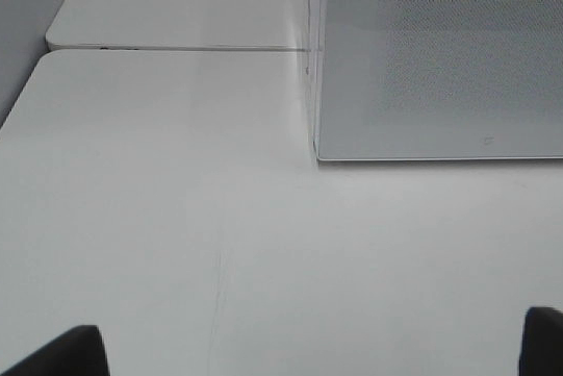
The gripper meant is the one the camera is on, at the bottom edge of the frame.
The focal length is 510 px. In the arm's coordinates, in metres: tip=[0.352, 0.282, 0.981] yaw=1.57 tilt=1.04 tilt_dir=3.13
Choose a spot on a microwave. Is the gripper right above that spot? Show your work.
Microwave: pixel (486, 84)
Where the gripper would land: below the image
Error right in the image ≈ 0.166 m
Error up in the image ≈ 0.358 m
Image right, in the arm's axes = (cos(yaw), sin(yaw)) = (cos(1.57), sin(1.57)) = (0.001, 1.000)
Image up, in the arm's axes = (-sin(yaw), cos(yaw)) = (-1.000, 0.001)
Move = error right · image right + error up · image up = 0.166 · (0.001, 1.000) + 0.358 · (-1.000, 0.001) = (-0.358, 0.166) m
Target = tip + move = (0.352, 0.282) + (-0.358, 0.166) = (-0.006, 0.448) m
Length of the move = √((-0.358)² + 0.166²) = 0.395 m
Lined up (within 0.02 m)? 0.395 ≥ 0.02, so no
